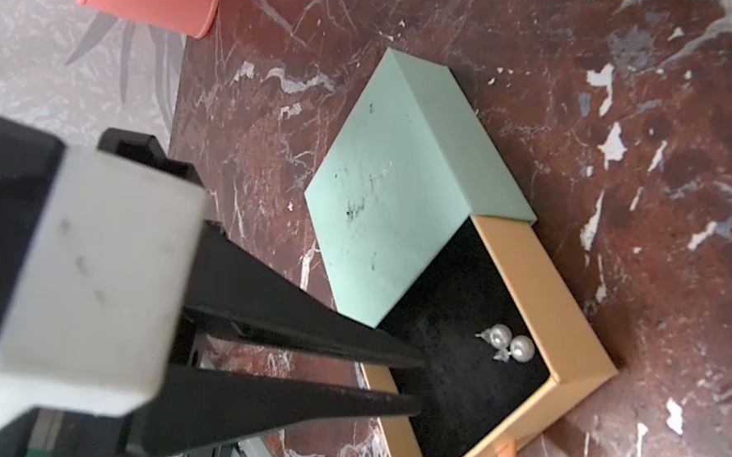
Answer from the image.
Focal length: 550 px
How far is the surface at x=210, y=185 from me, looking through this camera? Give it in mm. Around 537 mm.
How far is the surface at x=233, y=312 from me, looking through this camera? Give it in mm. Around 152 mm.
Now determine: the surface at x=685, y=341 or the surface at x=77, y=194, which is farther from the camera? The surface at x=685, y=341.
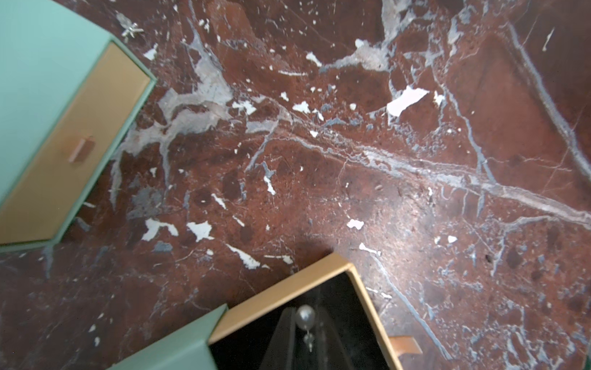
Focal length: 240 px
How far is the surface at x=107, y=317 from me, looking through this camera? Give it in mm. Around 123 mm.
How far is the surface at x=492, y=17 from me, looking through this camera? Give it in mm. Around 149 mm.
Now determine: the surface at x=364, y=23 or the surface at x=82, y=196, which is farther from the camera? The surface at x=364, y=23.
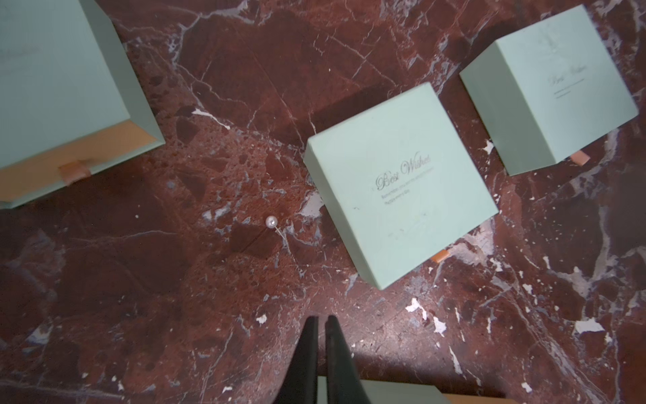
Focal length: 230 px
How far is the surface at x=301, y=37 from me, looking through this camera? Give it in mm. Around 177 mm.
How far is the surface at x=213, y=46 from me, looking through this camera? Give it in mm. Around 165 mm.
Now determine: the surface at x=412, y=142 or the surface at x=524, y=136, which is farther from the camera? The surface at x=524, y=136.
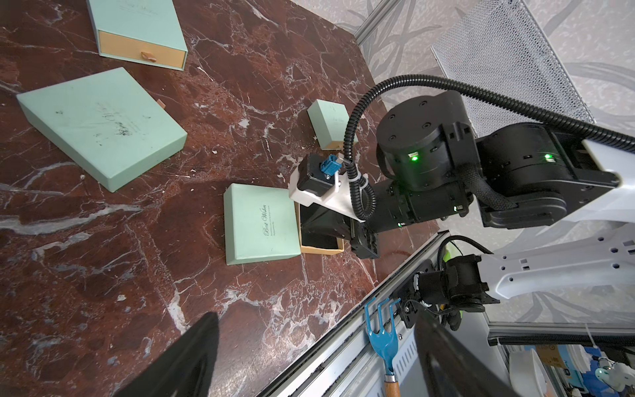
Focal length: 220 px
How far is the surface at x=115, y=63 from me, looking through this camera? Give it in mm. Around 277 mm.
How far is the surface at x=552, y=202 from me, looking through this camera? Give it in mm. Around 174 mm.
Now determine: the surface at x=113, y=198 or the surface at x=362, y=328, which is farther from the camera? The surface at x=362, y=328.
